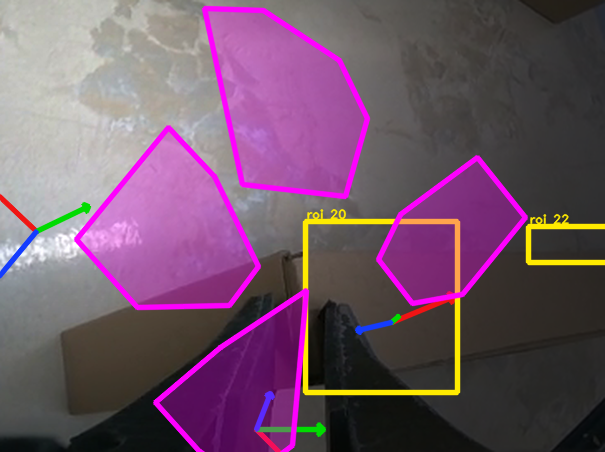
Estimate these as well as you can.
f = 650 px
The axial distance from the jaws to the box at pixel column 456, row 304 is 2.1 cm.
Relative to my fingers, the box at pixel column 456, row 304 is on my right.
